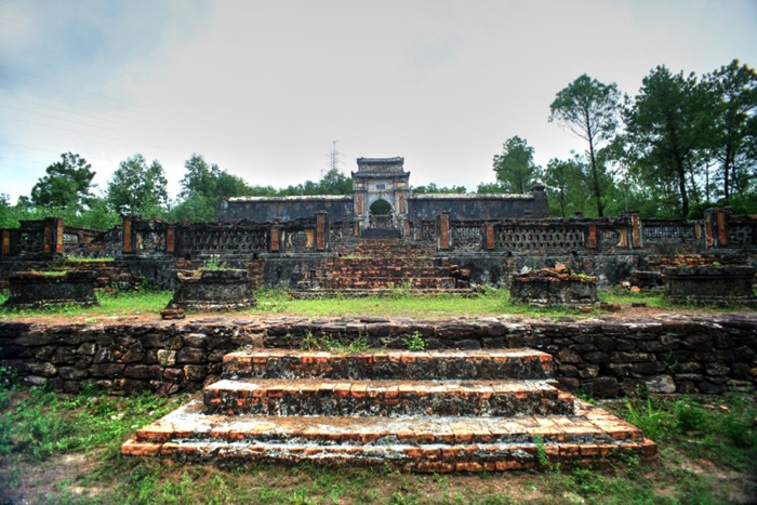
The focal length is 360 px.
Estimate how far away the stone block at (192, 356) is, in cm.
439.8
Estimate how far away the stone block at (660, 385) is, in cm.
434.0
